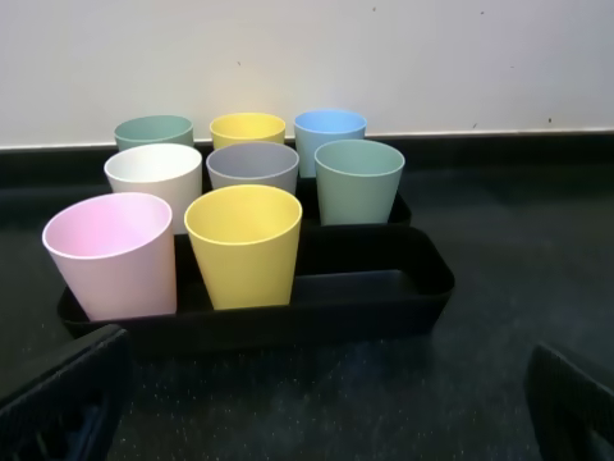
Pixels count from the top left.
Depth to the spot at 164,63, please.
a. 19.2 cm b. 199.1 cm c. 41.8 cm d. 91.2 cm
c
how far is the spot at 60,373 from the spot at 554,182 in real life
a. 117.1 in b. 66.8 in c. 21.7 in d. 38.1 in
c
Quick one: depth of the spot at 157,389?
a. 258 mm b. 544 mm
a
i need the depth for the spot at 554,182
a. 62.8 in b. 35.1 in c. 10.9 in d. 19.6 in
d
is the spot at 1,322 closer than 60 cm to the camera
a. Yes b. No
a
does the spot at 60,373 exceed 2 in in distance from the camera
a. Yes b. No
a
